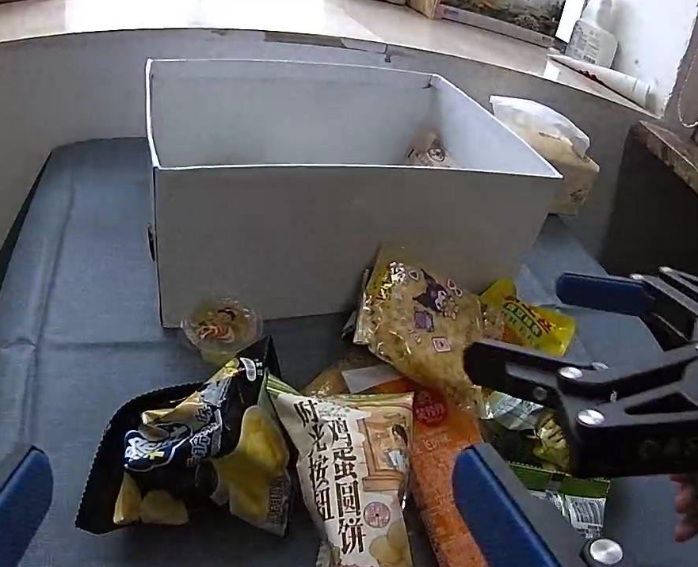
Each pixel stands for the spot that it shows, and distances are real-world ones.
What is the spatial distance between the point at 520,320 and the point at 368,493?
21.9 centimetres

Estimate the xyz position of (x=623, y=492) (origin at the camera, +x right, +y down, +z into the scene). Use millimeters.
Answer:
(203, 141, 285)

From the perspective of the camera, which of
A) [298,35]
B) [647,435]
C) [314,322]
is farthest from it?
[298,35]

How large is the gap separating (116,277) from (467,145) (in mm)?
332

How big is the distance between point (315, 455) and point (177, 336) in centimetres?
15.0

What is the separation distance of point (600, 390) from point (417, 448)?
12.5cm

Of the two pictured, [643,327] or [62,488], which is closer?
[62,488]

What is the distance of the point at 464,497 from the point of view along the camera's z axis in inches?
4.17

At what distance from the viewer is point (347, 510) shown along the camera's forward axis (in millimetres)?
178

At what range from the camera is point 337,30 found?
0.520 meters

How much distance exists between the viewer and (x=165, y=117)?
401 mm

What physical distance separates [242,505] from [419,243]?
0.203 meters

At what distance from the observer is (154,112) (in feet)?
1.290

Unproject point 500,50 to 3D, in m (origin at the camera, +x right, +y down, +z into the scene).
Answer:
(0.250, -0.361, 0.678)

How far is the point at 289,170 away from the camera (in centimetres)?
25.6

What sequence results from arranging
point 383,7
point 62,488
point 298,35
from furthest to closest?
point 383,7, point 298,35, point 62,488

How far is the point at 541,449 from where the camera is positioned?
0.870 feet

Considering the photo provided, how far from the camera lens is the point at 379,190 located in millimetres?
287

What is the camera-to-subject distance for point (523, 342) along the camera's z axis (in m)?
0.348

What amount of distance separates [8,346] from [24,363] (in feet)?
0.071

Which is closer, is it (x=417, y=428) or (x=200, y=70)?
(x=417, y=428)

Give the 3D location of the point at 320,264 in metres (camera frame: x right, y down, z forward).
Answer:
(-0.018, -0.012, 0.310)

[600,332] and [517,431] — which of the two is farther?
[600,332]
